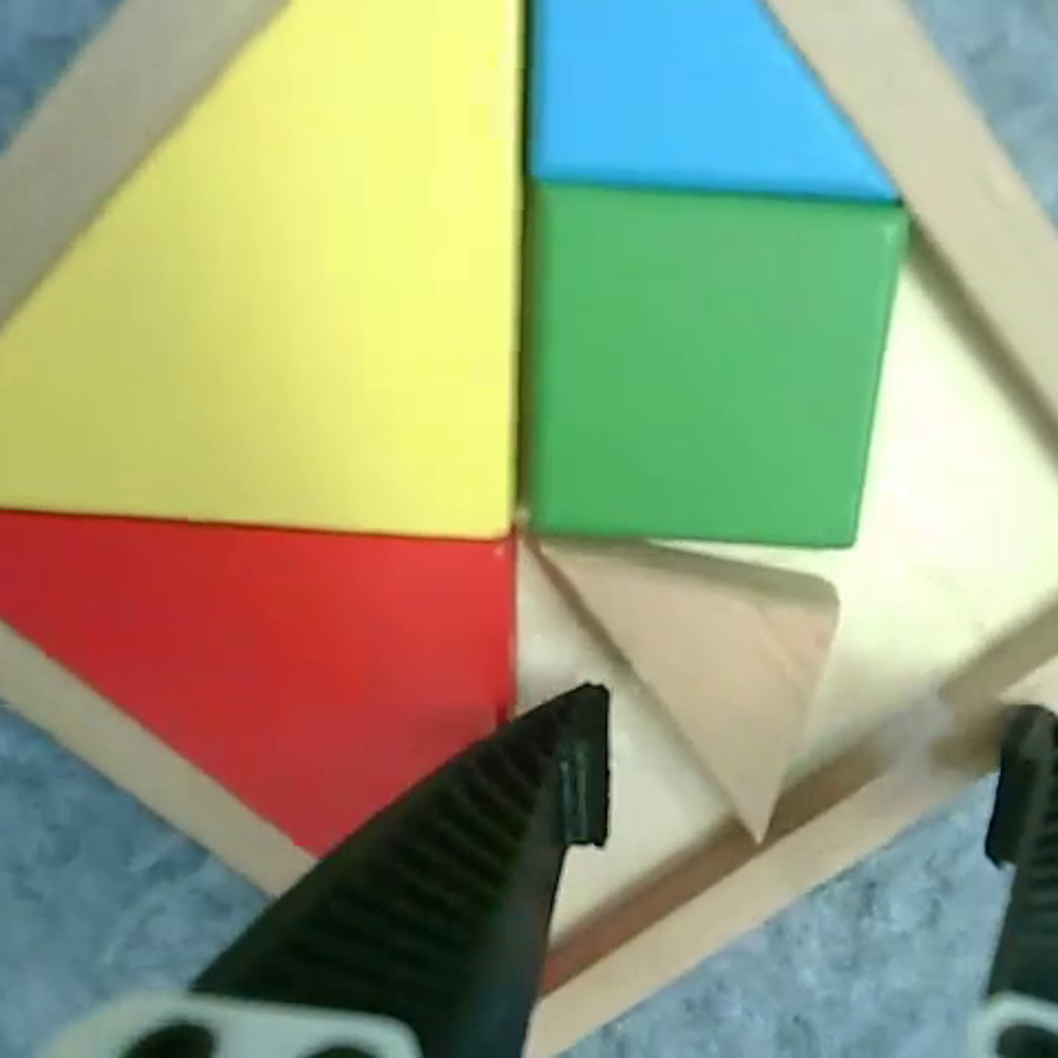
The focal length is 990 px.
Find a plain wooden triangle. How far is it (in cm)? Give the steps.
Location: (705, 650)
Endpoints: (650, 689), (801, 573)
Apparent span = sqrt((801 - 650)^2 + (689 - 573)^2) = 190 px
Physical span ≈ 2.2 cm
Distance = focal length * physical span / apparent span = 990 * 2.2 / 190 = 11.5 cm
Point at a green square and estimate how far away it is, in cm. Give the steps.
Location: (705, 363)
Endpoints: (530, 358), (879, 376)
Apparent span = sqrt((879 - 530)^2 + (376 - 358)^2) = 349 px
Physical span ≈ 3.6 cm
Distance = focal length * physical span / apparent span = 990 * 3.6 / 349 = 10.2 cm
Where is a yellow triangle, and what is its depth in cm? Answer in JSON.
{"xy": [294, 332], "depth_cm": 10.2}
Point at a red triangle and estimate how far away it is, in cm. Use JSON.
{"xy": [226, 641], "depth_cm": 11.7}
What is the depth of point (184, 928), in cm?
14.2
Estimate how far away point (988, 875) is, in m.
0.138
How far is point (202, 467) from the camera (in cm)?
10.8
